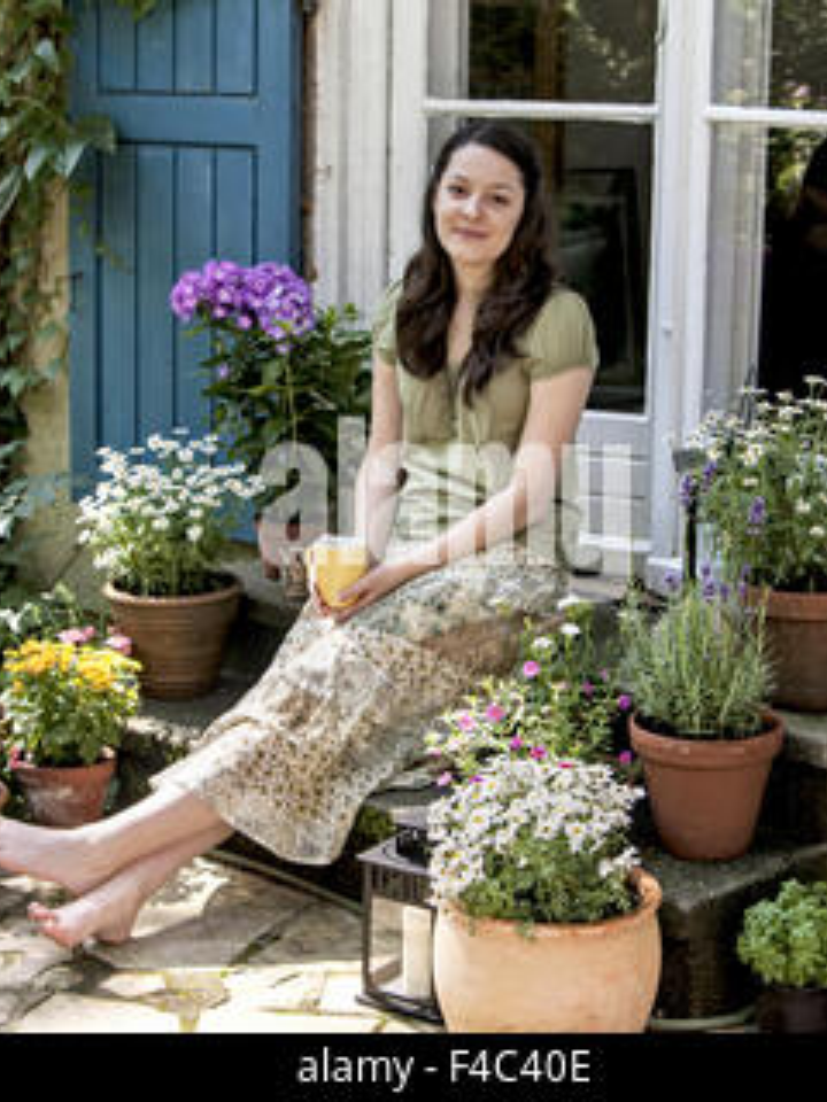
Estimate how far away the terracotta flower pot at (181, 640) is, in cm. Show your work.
Edge pixels: (103, 595), (242, 595)
Physical span ≈ 29.4 cm
Span in the image = 242 - 103 = 139 px
Focal length ≈ 2030 px
Depth = focal length * physical span / span in the image = 2030 * 29.4 / 139 = 429.4 cm
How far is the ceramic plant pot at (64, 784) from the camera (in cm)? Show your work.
Edge pixels: (12, 773), (115, 773)
Physical span ≈ 20.3 cm
Span in the image = 115 - 12 = 103 px
Depth = focal length * physical span / span in the image = 2030 * 20.3 / 103 = 400.1 cm
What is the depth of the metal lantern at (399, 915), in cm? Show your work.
Edge pixels: (392, 833), (402, 1015)
Physical span ≈ 30.8 cm
Span in the image = sqrt((402 - 392)^2 + (1015 - 833)^2) = 182 px
Depth = focal length * physical span / span in the image = 2030 * 30.8 / 182 = 343.5 cm
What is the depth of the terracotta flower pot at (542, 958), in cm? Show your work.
Edge pixels: (433, 949), (662, 949)
Physical span ≈ 34.9 cm
Span in the image = 662 - 433 = 229 px
Depth = focal length * physical span / span in the image = 2030 * 34.9 / 229 = 309.4 cm
